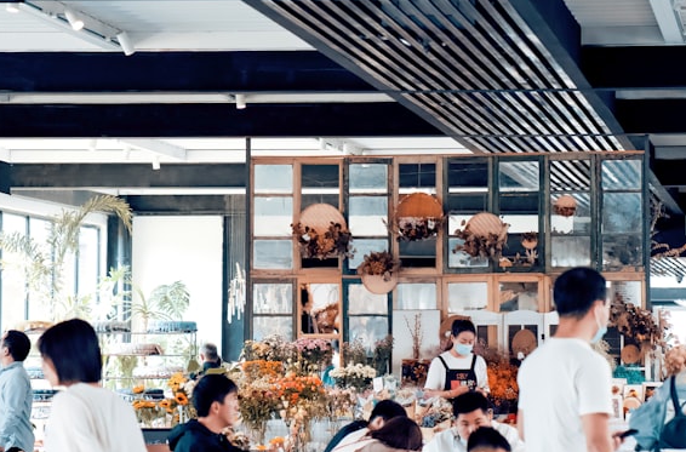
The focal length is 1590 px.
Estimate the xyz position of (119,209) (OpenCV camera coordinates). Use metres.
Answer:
(-2.99, -0.23, 21.34)

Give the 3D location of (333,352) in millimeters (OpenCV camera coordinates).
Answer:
(-80, 1123, 14201)

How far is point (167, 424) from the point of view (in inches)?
472

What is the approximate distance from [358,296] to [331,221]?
0.73 meters

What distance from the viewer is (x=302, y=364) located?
1321cm

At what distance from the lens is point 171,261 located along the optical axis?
83.4ft

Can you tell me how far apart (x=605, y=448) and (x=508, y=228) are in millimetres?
9108

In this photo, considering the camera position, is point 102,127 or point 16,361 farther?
point 102,127

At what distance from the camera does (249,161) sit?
1473 cm

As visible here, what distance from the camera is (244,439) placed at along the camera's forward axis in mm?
9808

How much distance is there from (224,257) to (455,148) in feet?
26.7

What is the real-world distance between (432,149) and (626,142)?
15.0ft

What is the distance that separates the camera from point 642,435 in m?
7.42

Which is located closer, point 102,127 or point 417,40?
point 417,40

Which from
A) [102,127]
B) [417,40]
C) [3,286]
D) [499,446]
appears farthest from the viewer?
[3,286]

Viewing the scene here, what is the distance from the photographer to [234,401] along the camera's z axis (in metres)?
7.11

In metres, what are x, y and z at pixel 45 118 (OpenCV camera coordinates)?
(-2.52, -0.91, 13.50)

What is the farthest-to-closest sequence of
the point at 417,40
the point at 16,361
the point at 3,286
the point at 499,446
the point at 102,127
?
the point at 3,286, the point at 102,127, the point at 16,361, the point at 417,40, the point at 499,446

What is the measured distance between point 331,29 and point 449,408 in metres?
4.01

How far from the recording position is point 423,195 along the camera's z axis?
1439 centimetres

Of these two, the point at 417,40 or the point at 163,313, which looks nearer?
the point at 417,40

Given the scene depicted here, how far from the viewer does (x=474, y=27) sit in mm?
8312

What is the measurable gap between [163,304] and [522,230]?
10.2 metres
